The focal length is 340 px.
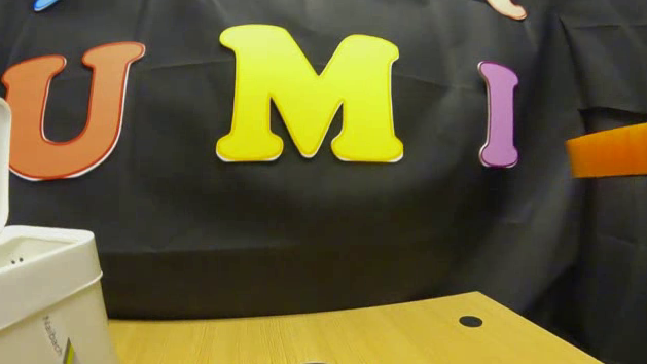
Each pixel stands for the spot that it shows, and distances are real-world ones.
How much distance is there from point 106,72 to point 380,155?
533 mm

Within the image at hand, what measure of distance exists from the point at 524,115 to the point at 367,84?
42.3cm

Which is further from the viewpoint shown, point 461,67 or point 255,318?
point 461,67

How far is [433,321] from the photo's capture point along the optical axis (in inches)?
22.63

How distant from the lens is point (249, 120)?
53.7 centimetres

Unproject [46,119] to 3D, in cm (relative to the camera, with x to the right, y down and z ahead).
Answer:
(-48.2, -16.1, 42.9)

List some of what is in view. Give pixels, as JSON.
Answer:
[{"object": "bin", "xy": [2, 319]}]

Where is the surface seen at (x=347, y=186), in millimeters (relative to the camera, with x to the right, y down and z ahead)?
(42, 8, 581)

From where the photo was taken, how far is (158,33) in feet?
1.67

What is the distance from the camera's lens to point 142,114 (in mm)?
493

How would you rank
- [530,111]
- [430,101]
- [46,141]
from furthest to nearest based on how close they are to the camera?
[530,111] > [430,101] > [46,141]

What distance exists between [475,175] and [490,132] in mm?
120

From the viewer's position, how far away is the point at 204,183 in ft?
1.69

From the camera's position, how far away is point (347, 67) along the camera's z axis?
592mm

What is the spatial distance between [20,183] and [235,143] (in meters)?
0.41

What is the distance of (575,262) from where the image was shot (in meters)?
0.76

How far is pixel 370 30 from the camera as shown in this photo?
618 millimetres

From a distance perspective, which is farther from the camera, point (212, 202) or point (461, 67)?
point (461, 67)
